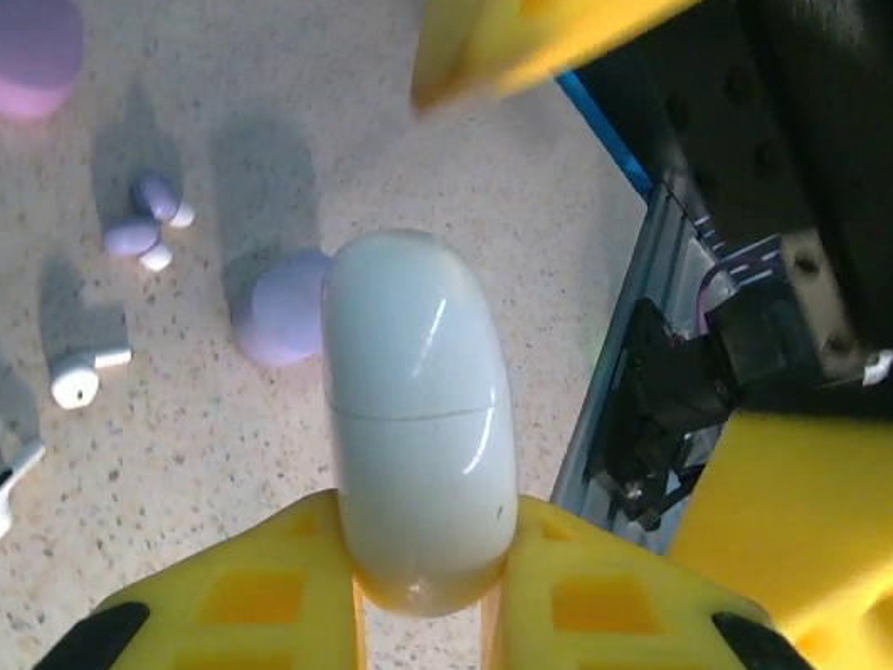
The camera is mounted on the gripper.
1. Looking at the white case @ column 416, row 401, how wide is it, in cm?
1.9
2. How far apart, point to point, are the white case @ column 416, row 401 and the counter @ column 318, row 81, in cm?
35.7
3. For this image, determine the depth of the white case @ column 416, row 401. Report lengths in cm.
6.5
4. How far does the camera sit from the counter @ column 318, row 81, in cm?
38.8
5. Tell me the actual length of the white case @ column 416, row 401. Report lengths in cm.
4.2
